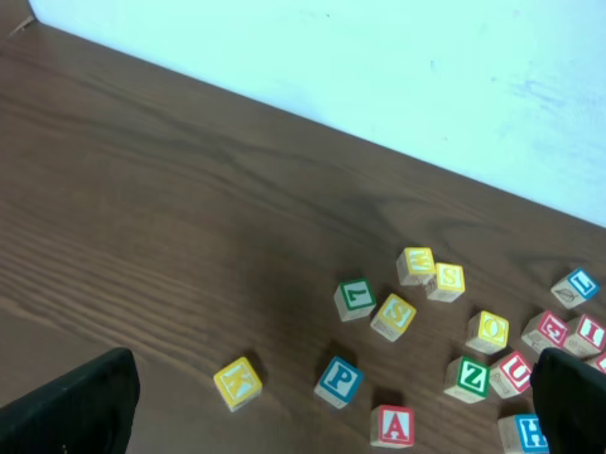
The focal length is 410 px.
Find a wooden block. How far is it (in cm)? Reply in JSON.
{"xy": [393, 418], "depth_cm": 34.5}
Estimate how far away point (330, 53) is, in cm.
47.1
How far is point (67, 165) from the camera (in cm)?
45.0
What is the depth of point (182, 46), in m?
0.527
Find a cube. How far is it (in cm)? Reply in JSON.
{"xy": [575, 289], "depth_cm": 44.9}
